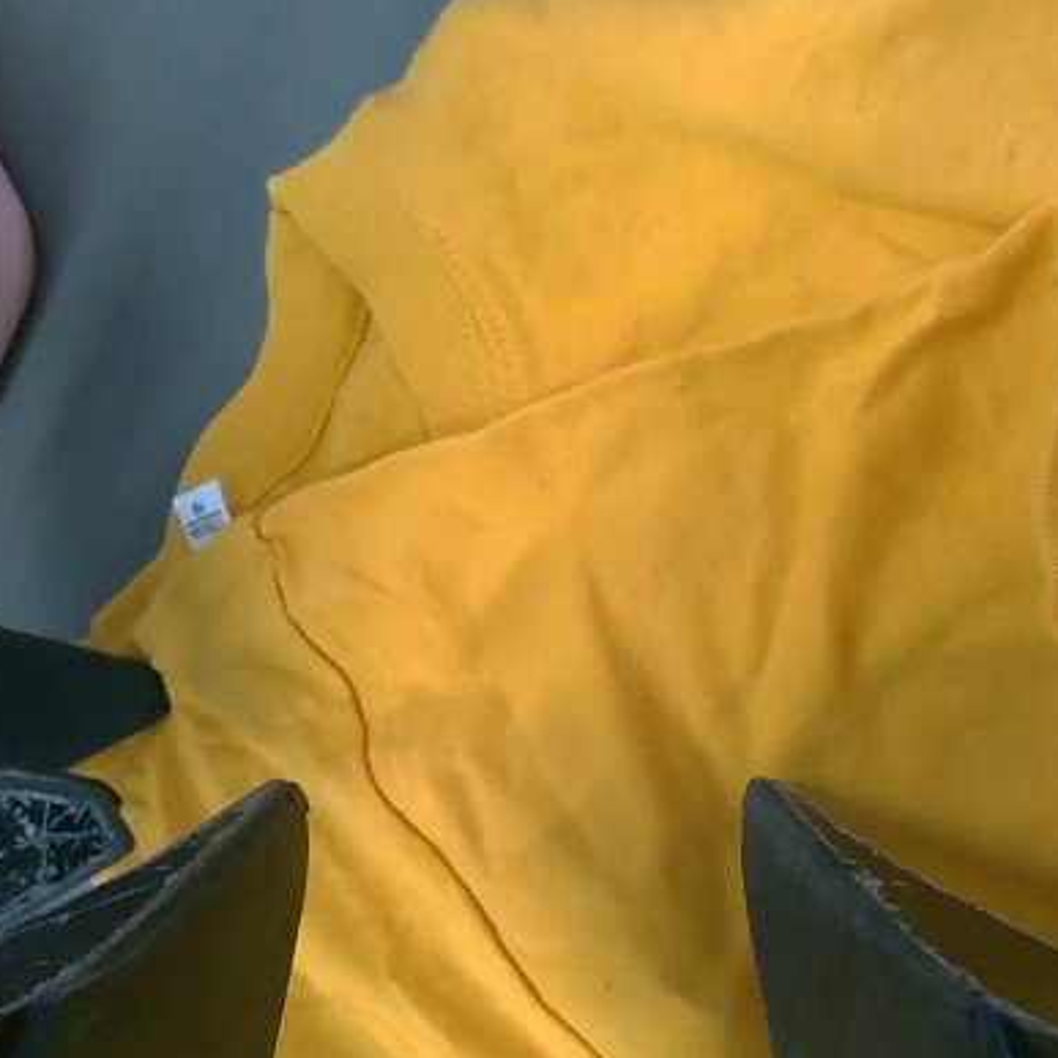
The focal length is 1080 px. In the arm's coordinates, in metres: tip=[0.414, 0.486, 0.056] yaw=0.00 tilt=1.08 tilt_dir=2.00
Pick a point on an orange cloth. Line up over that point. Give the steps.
Orange cloth: pixel (867, 400)
Where the gripper would land: (613, 793)
Gap right in the image ≈ 0.044 m
Gap up in the image ≈ 0.053 m
Image right, in the arm's axes = (cos(yaw), sin(yaw)) = (cos(0.00), sin(0.00)) = (1.000, 0.000)
Image up, in the arm's axes = (-sin(yaw), cos(yaw)) = (0.000, 1.000)
Move = gap right · image right + gap up · image up = 0.044 · (1.000, 0.000) + 0.053 · (0.000, 1.000) = (0.044, 0.053) m
Goal = tip + move = (0.414, 0.486) + (0.044, 0.053) = (0.458, 0.539) m
Distance to move = √(0.044² + 0.053²) = 0.069 m
Lined up to begin with (within 0.02 m)? 0.069 ≥ 0.02, so no
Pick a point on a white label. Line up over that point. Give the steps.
White label: pixel (200, 509)
Where the gripper would land: (613, 793)
Gap right in the image ≈ -0.095 m
Gap up in the image ≈ 0.055 m
Image right, in the arm's axes = (cos(yaw), sin(yaw)) = (cos(0.00), sin(0.00)) = (1.000, 0.000)
Image up, in the arm's axes = (-sin(yaw), cos(yaw)) = (0.000, 1.000)
Move = gap right · image right + gap up · image up = -0.095 · (1.000, 0.000) + 0.055 · (0.000, 1.000) = (-0.095, 0.055) m
Goal = tip + move = (0.414, 0.486) + (-0.095, 0.055) = (0.319, 0.541) m
Distance to move = √((-0.095)² + 0.055²) = 0.110 m
Lined up to begin with (within 0.02 m)? 0.110 ≥ 0.02, so no
